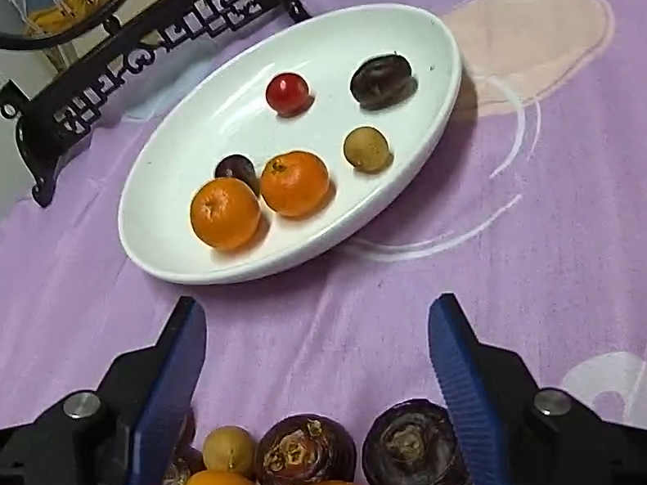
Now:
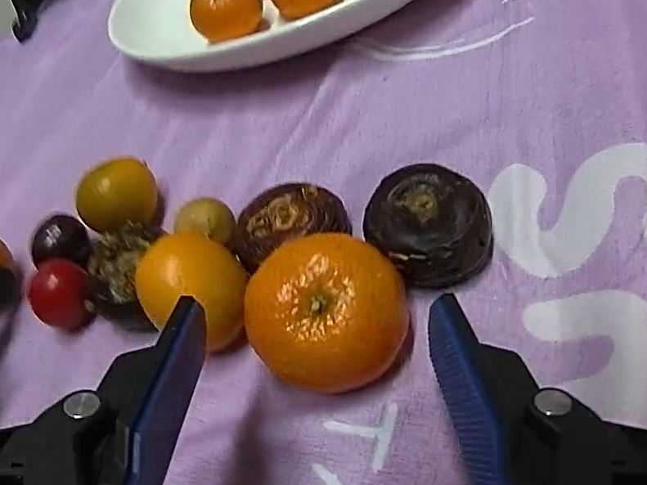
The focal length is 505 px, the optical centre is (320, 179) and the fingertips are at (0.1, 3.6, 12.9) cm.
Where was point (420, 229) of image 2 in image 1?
[407, 471]
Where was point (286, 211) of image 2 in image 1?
[296, 448]
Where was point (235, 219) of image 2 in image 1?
[254, 446]
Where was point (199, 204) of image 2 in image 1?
[222, 433]
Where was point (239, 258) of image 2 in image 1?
out of view
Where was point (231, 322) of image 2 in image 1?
out of view
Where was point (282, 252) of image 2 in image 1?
out of view
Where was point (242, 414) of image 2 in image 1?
out of view
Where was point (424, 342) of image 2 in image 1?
out of view
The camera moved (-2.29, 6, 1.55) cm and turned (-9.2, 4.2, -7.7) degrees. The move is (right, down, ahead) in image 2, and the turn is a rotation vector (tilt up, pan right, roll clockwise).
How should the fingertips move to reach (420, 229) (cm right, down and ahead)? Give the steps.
Match in image 1: (407, 471)
Lens distortion: too large to triangulate
Depth ≈ 14.6 cm
Right of the camera = (x − centre x) × depth / focal length = (420 − 320) × 14.6 / 505 = 2.9 cm
Down from the camera = (y − centre y) × depth / focal length = (229 − 179) × 14.6 / 505 = 1.4 cm
From the fingertips = (right, down, depth) − fingertips = (2.9, 1.4, 14.6) − (0.1, 3.6, 12.9) = (2.8, -2.2, 1.7) cm
Between the fingers? no
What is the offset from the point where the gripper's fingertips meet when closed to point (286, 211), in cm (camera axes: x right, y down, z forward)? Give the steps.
Match in image 1: (296, 448)
Lens distortion: too large to triangulate
Depth ≈ 16.9 cm
Right of the camera = (x − centre x) × depth / focal length = (286 − 320) × 16.9 / 505 = -1.1 cm
Down from the camera = (y − centre y) × depth / focal length = (211 − 179) × 16.9 / 505 = 1.1 cm
From the fingertips = (right, down, depth) − fingertips = (-1.1, 1.1, 16.9) − (0.1, 3.6, 12.9) = (-1.2, -2.5, 4.0) cm
Between the fingers? no
